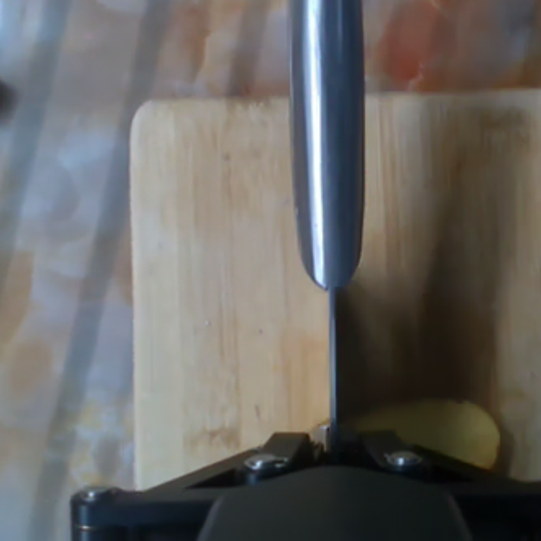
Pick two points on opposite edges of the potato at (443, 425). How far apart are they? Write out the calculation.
True span ≈ 4.5 cm
Edge pixels: (384, 408), (499, 442)
Span in the image = √((499 − 384)² + (442 − 408)²) = 120 px
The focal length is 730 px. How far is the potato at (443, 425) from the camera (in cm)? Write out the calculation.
Distance = focal length × true span ÷ span in the image = 730 × 4.5 ÷ 120 = 27.4 cm
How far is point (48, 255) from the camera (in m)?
0.29
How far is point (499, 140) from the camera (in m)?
0.29
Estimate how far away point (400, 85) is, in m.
0.31
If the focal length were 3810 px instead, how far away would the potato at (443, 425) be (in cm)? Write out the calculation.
Distance = focal length × true span ÷ span in the image = 3810 × 4.5 ÷ 120 = 142.9 cm
